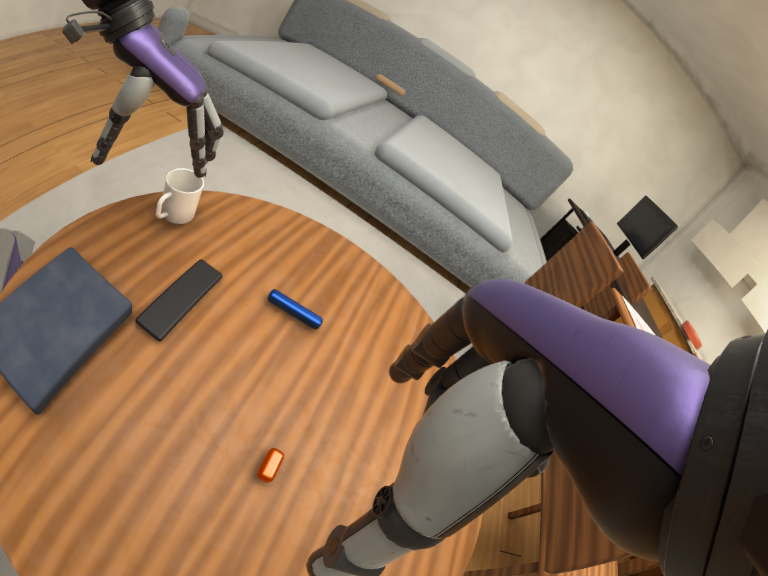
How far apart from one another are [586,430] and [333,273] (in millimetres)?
827

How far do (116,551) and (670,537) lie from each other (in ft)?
1.869

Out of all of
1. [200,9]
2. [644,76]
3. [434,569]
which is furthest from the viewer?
[200,9]

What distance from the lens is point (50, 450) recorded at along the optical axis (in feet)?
0.979

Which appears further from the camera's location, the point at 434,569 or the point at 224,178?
the point at 224,178

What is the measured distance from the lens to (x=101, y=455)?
349mm

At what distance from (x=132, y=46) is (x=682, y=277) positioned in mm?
4199

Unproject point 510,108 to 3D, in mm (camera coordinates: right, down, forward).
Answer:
(1079, -1531, 2587)

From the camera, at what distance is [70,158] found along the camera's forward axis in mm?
1051

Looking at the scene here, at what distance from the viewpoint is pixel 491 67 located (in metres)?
2.730

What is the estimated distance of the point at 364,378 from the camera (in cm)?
72.9

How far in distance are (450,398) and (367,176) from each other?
177.2 cm

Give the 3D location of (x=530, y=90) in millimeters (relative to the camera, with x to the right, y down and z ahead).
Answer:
(1387, -1869, 2754)

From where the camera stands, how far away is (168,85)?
0.391m

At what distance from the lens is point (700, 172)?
2.562 meters

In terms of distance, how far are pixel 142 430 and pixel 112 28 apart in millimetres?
588

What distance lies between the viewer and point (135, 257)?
57.9 centimetres

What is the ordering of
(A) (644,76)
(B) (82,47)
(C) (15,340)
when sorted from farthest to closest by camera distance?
(A) (644,76), (B) (82,47), (C) (15,340)

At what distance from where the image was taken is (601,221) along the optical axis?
128.75 inches

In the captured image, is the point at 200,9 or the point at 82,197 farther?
the point at 200,9

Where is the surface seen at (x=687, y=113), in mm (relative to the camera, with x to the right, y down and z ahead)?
(3095, -1779, 2298)

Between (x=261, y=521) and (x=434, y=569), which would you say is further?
(x=434, y=569)

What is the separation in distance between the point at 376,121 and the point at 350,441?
7.019 feet
